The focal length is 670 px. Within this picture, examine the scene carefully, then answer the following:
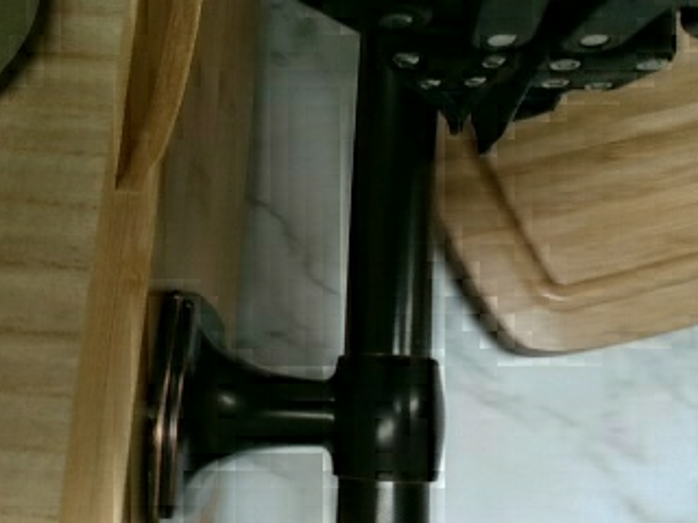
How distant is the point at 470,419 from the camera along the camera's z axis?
0.801 ft

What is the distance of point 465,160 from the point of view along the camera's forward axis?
0.813 feet

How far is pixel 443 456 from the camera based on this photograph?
9.50 inches

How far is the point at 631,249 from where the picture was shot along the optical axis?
24.2cm

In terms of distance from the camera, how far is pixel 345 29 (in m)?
0.276

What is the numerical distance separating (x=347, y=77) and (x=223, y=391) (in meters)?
0.176

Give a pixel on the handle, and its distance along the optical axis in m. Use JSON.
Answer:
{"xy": [391, 284], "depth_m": 0.133}

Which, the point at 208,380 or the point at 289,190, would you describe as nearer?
the point at 208,380

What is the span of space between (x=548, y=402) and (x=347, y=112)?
0.135 meters

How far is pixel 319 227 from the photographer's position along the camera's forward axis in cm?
26.0

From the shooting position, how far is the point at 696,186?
9.74 inches

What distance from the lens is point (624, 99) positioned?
253 millimetres

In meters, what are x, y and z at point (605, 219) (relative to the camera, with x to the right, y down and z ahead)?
(0.092, -0.015, 0.243)

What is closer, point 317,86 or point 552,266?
point 552,266

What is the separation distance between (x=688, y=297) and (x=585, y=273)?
0.037m

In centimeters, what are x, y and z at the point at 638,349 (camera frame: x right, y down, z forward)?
(10.6, 3.2, 24.9)

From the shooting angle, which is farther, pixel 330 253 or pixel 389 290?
pixel 330 253

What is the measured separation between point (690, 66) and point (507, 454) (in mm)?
161
